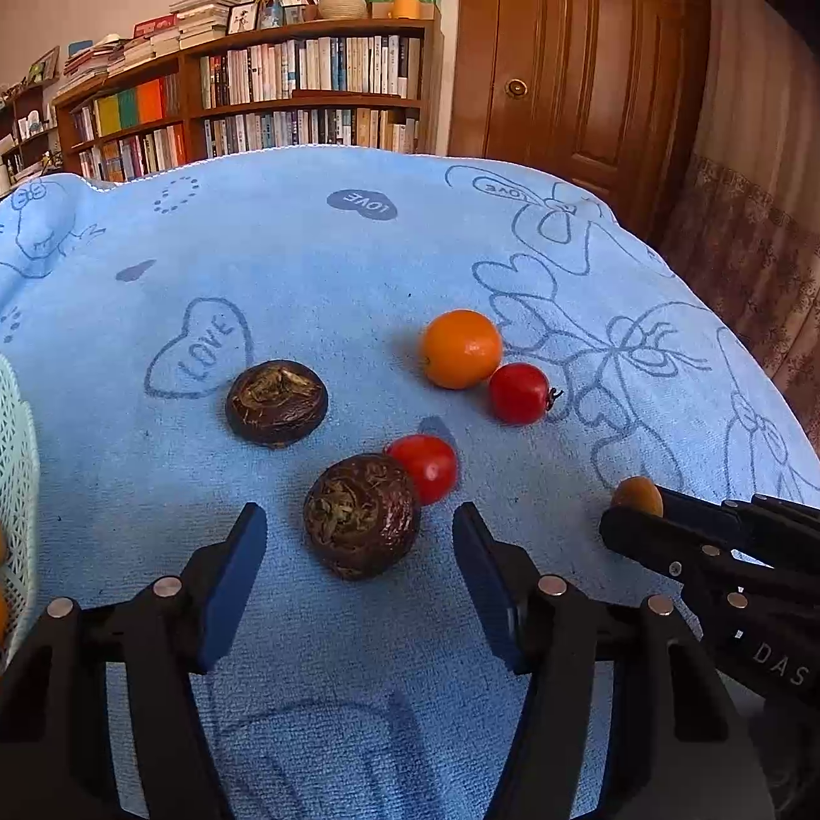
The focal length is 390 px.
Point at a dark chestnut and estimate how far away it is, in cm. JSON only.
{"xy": [362, 508], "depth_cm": 11.3}
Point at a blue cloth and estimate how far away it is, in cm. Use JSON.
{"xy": [352, 701], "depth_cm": 9.4}
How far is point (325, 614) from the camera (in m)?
0.114
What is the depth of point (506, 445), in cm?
16.2
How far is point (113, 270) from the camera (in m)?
0.247
